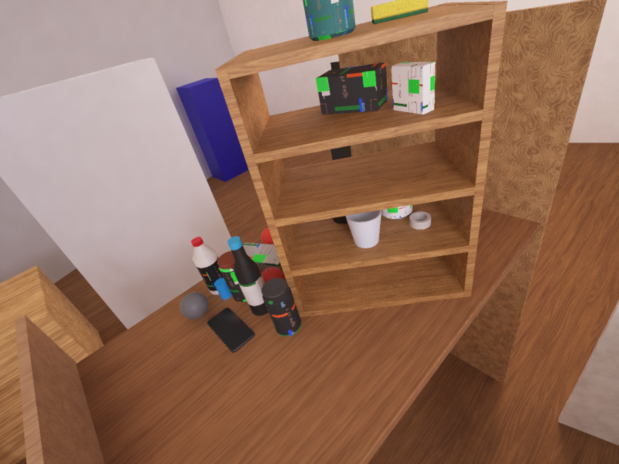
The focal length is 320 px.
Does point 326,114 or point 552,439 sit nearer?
point 326,114

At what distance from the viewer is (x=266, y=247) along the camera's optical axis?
1.019m

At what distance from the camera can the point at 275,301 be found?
698 millimetres

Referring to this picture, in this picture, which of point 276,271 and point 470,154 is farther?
point 276,271

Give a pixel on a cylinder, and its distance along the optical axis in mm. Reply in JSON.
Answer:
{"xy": [223, 288], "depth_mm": 897}

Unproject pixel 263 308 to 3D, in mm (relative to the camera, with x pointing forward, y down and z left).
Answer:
(830, 201, 120)

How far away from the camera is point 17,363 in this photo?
140.4cm

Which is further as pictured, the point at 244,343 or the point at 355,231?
the point at 244,343

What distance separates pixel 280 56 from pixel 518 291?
107.3cm

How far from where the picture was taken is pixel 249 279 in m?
0.768

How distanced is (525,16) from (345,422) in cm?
93.0

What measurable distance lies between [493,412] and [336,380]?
104.3 centimetres

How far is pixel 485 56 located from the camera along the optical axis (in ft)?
1.563

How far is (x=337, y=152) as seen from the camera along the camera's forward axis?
2610mm

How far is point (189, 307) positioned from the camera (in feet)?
2.737

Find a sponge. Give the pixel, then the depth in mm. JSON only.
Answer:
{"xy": [398, 10], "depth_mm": 547}

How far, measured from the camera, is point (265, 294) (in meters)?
0.700

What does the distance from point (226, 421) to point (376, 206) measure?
1.705 ft

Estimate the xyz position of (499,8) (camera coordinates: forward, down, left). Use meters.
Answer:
(0.434, -0.304, -0.259)

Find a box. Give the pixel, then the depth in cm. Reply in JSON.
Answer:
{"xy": [353, 89], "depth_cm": 61.4}
